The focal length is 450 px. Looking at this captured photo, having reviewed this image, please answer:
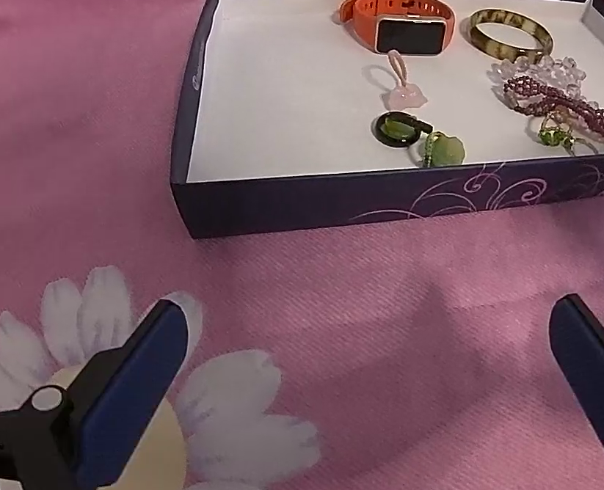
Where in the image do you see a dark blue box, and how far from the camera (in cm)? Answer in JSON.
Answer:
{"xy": [437, 202], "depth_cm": 17.3}

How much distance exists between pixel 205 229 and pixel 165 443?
0.271 feet

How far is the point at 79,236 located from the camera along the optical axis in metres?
0.183

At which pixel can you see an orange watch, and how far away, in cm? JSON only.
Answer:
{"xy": [401, 24], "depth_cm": 23.2}

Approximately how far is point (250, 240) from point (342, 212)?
0.126ft

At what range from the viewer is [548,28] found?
0.273 metres

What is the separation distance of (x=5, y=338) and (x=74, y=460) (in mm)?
119

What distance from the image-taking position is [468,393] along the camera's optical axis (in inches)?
5.51

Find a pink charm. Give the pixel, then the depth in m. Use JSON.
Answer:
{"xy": [401, 90], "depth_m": 0.214}

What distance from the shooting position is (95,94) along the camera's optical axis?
0.243 meters

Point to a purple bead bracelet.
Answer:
(566, 105)

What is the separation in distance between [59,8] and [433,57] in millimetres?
324

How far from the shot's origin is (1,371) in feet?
0.476

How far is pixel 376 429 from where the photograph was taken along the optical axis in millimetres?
136

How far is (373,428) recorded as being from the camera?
0.136m

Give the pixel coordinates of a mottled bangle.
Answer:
(511, 33)

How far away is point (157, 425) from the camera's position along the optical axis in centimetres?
13.8

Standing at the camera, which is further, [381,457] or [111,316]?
[111,316]

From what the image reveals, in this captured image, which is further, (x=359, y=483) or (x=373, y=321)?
(x=373, y=321)

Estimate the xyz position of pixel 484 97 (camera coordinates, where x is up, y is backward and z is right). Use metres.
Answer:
(0.081, -0.225, 0.101)

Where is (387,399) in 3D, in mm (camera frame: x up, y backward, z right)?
(-52, -142, 26)

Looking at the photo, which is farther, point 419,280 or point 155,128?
point 155,128
